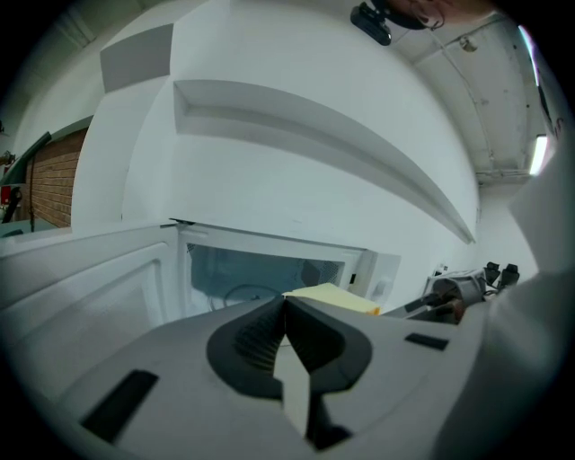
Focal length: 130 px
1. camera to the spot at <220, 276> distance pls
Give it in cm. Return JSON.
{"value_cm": 41.1}
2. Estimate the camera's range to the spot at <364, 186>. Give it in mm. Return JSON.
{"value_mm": 628}
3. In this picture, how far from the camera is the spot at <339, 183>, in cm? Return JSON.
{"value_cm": 59.2}
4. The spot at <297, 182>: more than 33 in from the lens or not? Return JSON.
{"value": false}
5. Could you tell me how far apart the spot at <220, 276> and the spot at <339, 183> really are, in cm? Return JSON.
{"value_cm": 62.0}
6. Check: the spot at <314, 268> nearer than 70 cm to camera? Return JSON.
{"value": true}
